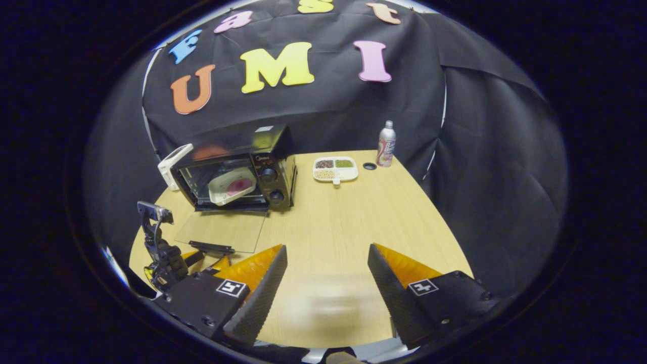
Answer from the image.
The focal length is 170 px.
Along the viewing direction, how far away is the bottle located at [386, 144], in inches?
Maybe 22.1 in.
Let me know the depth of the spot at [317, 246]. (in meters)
0.337 m from the camera.
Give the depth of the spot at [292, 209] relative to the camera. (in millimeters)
Close to 443 mm.
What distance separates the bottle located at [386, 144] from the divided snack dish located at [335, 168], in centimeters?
Roughly 22.4 cm.
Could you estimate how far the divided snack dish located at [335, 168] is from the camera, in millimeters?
About 587 mm.
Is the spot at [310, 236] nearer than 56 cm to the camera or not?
yes
